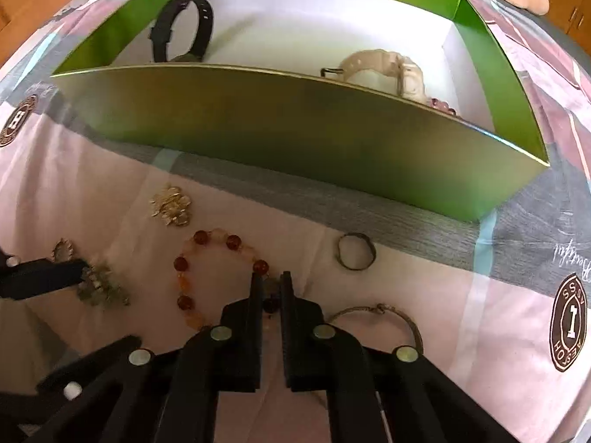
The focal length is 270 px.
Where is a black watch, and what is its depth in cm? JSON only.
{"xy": [183, 31], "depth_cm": 22.1}
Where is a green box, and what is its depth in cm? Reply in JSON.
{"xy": [277, 120], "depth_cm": 11.2}
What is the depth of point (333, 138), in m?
0.11
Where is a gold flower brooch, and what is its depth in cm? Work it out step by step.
Position in the image: (172, 206)
Edges: (170, 185), (170, 226)
Span in pixels = 226 - 185 = 41 px
Real span: about 2.4 cm
Depth = focal length * real span / span in pixels = 270 * 2.4 / 41 = 15.8 cm
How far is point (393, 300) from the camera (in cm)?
12.3
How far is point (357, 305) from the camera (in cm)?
12.4
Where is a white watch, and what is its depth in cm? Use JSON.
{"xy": [386, 70], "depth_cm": 15.4}
